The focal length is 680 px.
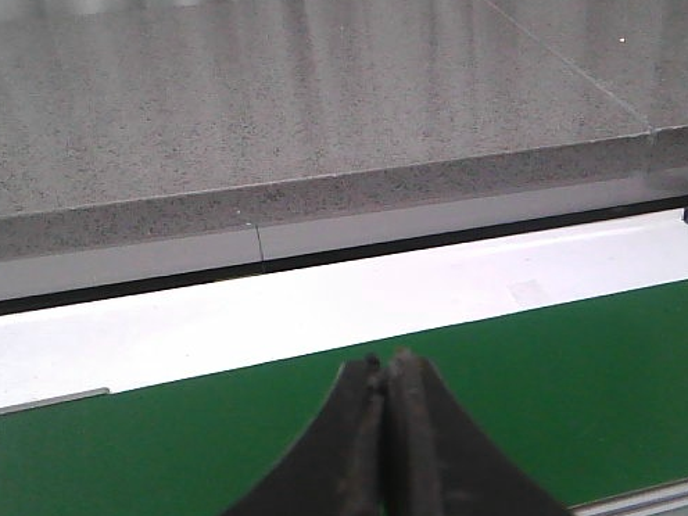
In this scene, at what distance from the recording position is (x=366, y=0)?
106.2 centimetres

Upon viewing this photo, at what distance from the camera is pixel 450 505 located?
0.073m

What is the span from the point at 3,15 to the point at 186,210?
27.92 inches

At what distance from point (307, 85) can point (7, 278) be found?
363 millimetres

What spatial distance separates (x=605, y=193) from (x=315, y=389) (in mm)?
392

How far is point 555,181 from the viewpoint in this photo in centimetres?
62.2

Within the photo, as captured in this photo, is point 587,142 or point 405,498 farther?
point 587,142

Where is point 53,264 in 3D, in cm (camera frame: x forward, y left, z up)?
(61.2, 25.2, -0.5)

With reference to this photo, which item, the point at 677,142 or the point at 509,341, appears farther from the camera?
the point at 677,142

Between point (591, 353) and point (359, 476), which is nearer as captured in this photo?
point (359, 476)

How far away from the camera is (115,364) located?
558mm

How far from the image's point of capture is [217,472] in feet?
1.239

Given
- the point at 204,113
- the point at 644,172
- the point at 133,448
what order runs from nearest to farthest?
the point at 133,448 → the point at 644,172 → the point at 204,113

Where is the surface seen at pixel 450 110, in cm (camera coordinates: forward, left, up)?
(68.2, -10.7, 15.0)

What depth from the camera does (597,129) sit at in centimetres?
61.9

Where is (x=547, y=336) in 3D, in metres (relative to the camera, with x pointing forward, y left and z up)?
(0.437, -0.132, -0.051)

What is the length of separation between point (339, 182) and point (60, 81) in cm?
43.5

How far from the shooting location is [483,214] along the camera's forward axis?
65.0 centimetres

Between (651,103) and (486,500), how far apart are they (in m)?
0.680

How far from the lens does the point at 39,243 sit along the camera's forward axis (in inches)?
23.13

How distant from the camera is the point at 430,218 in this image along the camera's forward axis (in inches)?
25.32

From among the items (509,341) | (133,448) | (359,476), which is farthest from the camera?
(509,341)

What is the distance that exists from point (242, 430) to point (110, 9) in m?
0.911
